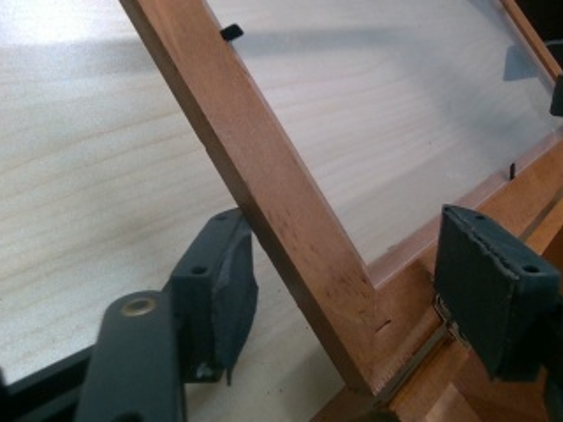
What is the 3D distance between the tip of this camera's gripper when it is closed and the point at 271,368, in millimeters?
53

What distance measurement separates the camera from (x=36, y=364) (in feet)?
0.35

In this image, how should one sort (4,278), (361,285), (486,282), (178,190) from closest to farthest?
(486,282) < (361,285) < (4,278) < (178,190)

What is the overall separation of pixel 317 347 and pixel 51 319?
0.09m

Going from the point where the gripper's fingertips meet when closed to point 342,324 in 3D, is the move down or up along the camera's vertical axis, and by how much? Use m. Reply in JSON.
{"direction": "down", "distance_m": 0.018}

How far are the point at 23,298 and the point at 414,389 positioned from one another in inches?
4.31

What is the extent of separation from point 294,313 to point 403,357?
0.198ft

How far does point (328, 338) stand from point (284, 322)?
54mm

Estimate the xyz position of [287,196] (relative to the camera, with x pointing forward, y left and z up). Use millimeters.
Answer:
(91, -2, 4)

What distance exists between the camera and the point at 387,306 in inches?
3.67

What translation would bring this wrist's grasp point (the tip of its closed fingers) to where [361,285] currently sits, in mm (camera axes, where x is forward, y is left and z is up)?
(-19, -2, -11)

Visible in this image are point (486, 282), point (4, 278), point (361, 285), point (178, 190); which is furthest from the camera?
point (178, 190)

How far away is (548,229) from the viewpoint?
134 mm

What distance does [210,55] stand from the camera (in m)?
0.09

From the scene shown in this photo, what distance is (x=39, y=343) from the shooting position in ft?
0.36

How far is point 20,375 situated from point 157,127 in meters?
0.10

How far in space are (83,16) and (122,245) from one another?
12.5cm

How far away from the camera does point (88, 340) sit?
0.377 ft

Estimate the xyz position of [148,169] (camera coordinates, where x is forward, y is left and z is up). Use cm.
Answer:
(15.5, 5.2, 1.6)

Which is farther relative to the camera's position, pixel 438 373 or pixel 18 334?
pixel 18 334

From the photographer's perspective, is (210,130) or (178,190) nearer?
(210,130)

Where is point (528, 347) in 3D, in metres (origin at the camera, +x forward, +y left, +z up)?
(0.065, -0.044, -0.024)

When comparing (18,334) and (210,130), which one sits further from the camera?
(18,334)

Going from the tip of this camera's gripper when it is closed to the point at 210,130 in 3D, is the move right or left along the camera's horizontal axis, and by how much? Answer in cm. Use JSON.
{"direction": "left", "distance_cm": 3.4}

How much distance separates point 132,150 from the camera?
157mm

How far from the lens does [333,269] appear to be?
0.09 meters

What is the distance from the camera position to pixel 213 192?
160mm
